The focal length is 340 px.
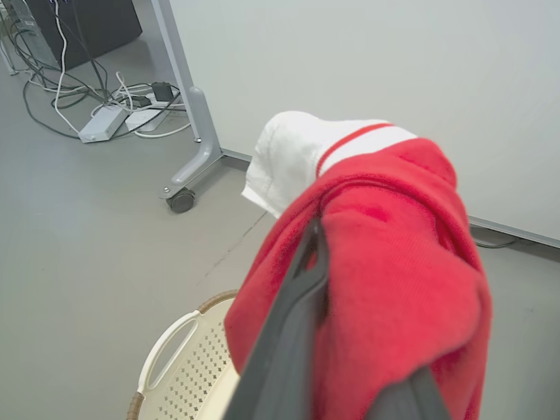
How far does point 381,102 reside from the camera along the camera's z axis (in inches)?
22.89

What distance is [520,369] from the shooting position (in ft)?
1.588

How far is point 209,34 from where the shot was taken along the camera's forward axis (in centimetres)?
69.5

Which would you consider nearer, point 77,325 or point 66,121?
point 77,325

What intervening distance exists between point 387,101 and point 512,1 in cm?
23.3

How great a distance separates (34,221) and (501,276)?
3.572 feet

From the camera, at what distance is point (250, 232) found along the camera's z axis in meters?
0.790

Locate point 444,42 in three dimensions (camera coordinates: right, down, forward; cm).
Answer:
(23.9, -24.9, 46.3)

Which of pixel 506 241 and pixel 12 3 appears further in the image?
pixel 12 3

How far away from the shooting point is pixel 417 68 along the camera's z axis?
1.666 ft

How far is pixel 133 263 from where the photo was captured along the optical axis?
77.4 cm

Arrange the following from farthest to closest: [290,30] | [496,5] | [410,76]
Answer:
1. [290,30]
2. [410,76]
3. [496,5]

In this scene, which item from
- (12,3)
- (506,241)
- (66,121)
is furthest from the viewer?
(12,3)

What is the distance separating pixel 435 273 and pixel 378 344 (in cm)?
2.0

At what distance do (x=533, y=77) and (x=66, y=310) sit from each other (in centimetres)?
90.4

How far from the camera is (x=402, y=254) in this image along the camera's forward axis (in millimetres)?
68

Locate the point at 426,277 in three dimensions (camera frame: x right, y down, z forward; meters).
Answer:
(0.030, 0.014, 0.065)

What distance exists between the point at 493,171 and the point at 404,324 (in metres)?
0.604

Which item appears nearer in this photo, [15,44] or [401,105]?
[401,105]

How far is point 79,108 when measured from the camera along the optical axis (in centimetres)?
135.6

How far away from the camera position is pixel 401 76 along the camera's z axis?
0.531 metres

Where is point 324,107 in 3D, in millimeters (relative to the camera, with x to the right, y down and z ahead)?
(87, -200, 655)

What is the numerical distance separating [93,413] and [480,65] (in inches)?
31.32
